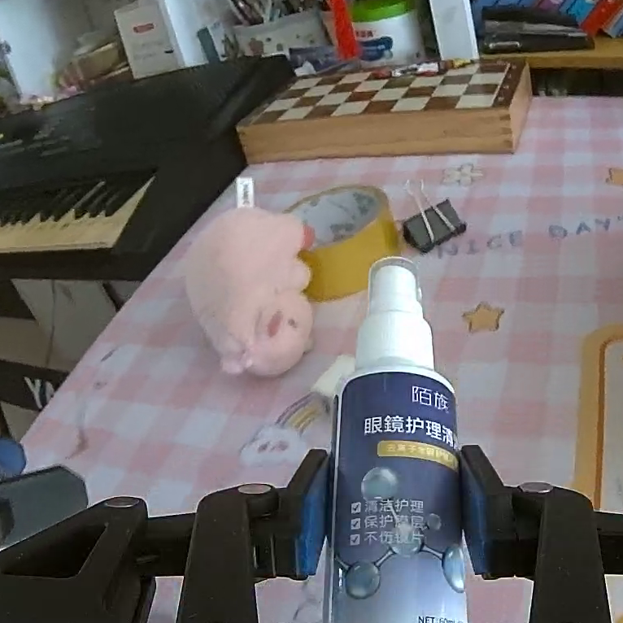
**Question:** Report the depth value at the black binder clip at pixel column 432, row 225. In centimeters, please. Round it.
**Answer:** Approximately 44 centimeters

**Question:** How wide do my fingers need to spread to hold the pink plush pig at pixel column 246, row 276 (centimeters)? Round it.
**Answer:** Approximately 7 centimeters

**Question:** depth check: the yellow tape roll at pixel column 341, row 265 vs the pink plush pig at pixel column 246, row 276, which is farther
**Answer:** The yellow tape roll

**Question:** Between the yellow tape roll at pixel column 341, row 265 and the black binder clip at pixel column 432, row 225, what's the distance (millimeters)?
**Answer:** Approximately 81 millimeters

